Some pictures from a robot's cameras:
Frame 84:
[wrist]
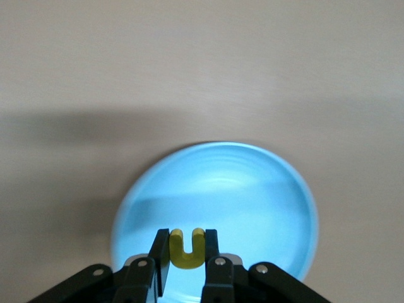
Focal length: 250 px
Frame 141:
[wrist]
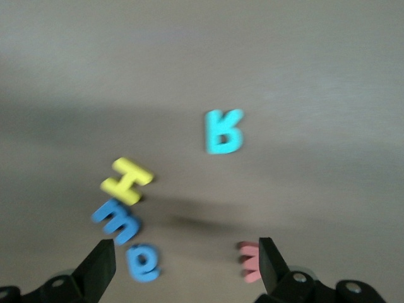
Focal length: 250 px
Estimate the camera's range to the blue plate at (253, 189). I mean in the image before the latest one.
around 0.253 m
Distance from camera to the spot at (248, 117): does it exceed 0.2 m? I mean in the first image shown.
yes
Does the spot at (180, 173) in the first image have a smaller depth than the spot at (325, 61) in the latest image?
no
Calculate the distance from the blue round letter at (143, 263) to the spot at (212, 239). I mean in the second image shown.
around 0.064 m
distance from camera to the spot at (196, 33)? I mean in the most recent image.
around 0.189 m
